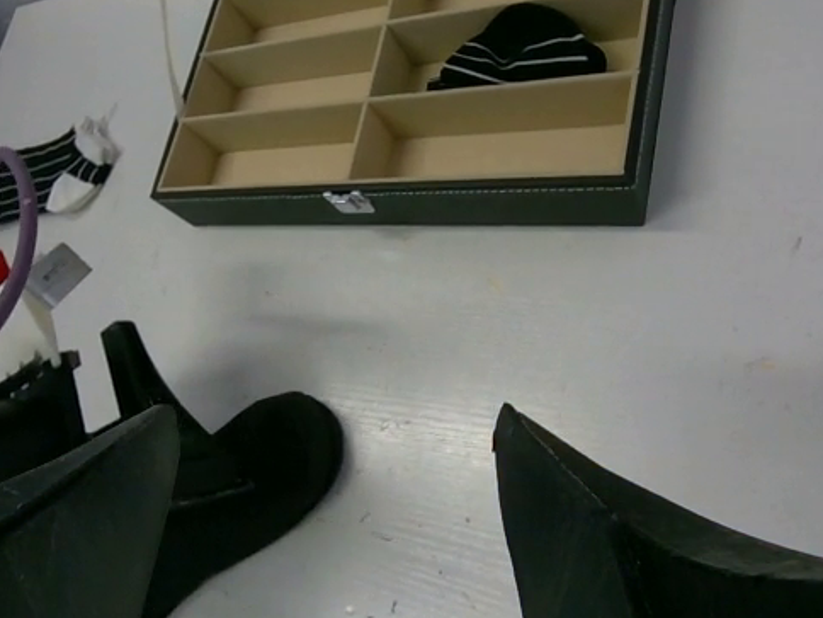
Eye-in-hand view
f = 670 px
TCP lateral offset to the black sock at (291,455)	36 millimeters left.
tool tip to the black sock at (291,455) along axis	126 millimeters.
